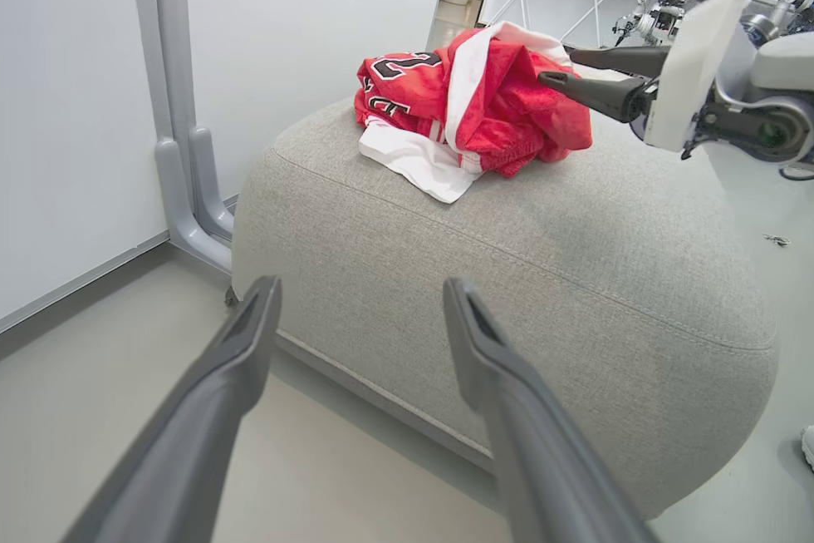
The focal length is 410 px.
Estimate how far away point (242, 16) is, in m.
0.651
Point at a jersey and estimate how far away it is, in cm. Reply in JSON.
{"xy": [399, 73], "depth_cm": 42.0}
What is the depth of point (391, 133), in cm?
41.2
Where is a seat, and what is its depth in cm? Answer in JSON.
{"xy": [524, 272], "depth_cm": 34.7}
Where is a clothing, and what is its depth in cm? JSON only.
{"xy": [483, 106], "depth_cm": 35.0}
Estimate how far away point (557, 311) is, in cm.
33.8
